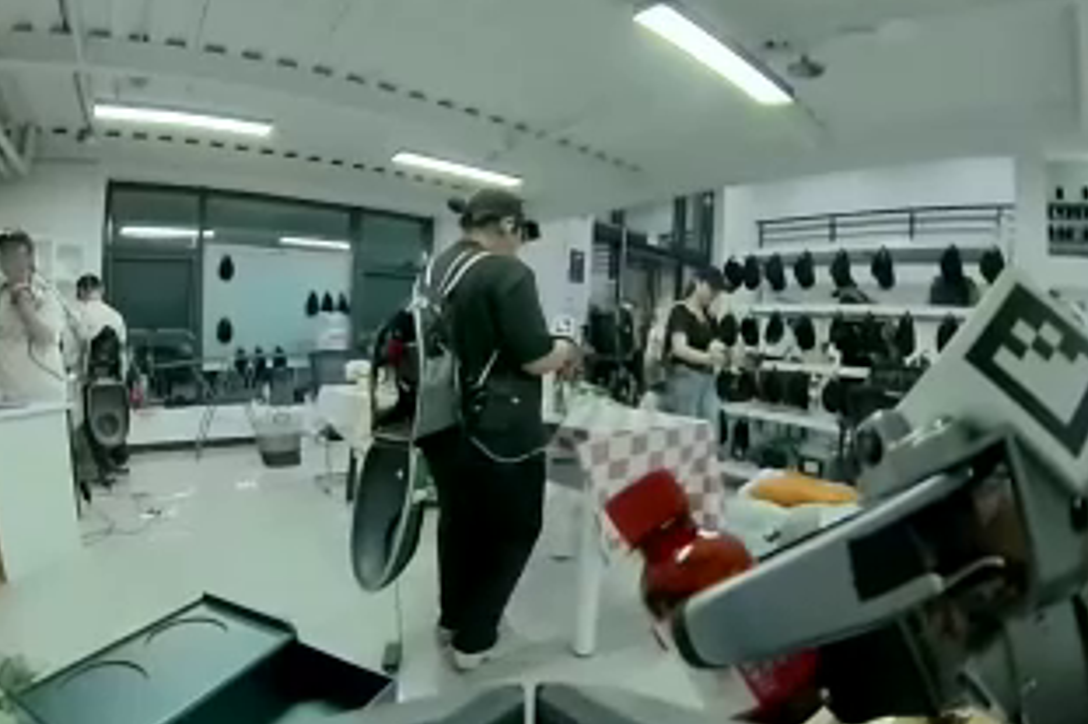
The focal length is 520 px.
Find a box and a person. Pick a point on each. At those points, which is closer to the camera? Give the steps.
Box: at (145, 680), depth: about 37.7 cm
Person: at (488, 431), depth: about 144.6 cm
Compare the depths: 37.7 < 144.6
Closer to the camera: box
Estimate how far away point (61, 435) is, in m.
1.980
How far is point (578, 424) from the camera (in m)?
1.626
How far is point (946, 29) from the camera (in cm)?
186.3
